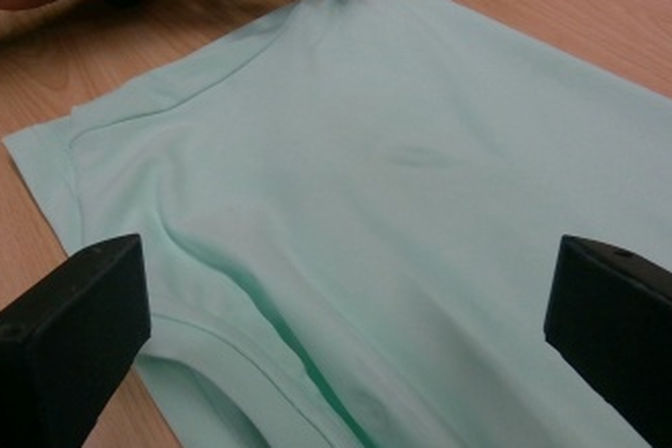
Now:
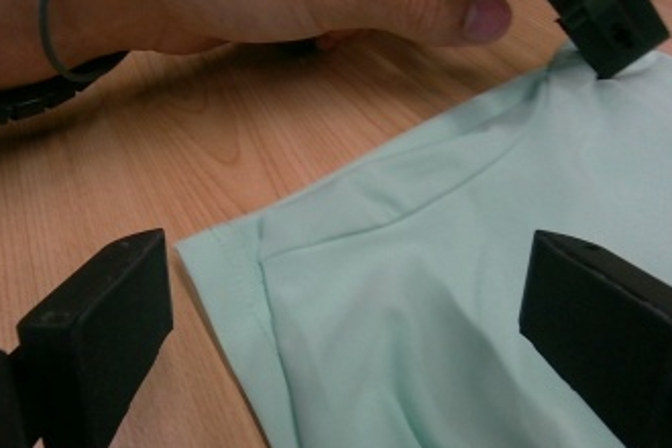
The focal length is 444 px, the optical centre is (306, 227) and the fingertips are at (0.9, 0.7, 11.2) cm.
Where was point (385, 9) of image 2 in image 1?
out of view
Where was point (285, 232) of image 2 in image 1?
[88, 119]
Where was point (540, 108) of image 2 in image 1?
[289, 21]
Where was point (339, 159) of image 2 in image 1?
[141, 72]
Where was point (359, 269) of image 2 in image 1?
[142, 139]
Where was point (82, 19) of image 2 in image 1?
out of view
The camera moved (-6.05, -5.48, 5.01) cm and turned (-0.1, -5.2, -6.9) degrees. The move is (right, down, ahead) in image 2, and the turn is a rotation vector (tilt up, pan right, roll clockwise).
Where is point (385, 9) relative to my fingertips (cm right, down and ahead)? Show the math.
Match in image 1: out of view, so can't triangulate
Depth ~ 15.5 cm
Right of the camera = (x - centre x) * depth / focal length = (385 - 306) * 15.5 / 444 = 2.8 cm
Down from the camera = (y - centre y) * depth / focal length = (9 - 227) * 15.5 / 444 = -7.6 cm
From the fingertips = (right, down, depth) - fingertips = (2.8, -7.6, 15.5) - (0.9, 0.7, 11.2) = (1.9, -8.3, 4.3) cm
Between the fingers? no
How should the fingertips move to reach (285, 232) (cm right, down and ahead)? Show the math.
Match in image 1: (88, 119)
Lens distortion: small
Corrected for the turn = (88, 119) rotated by (0.1, 5.2, 6.9) degrees = (150, 100)
Disparity in x = 150 - 285 = -135 px
Pixels from centre = 150 - 306 = -156 px
Depth = (focal length * move right - pixels from centre * move ahead) / disparity = (444 * (-6.05) - (-156) * 5.01) / (-135) = (-2686.2 - (-781.56)) / (-135) = -1904.64 / (-135) = 14.1 cm
Right of the camera = (x - centre x) * depth / focal length = (285 - 306) * 14.1 / 444 = -0.7 cm
Down from the camera = (y - centre y) * depth / focal length = (232 - 227) * 14.1 / 444 = 0.2 cm
From the fingertips = (right, down, depth) - fingertips = (-0.7, 0.2, 14.1) - (0.9, 0.7, 11.2) = (-1.6, -0.5, 2.9) cm
Between the fingers? no
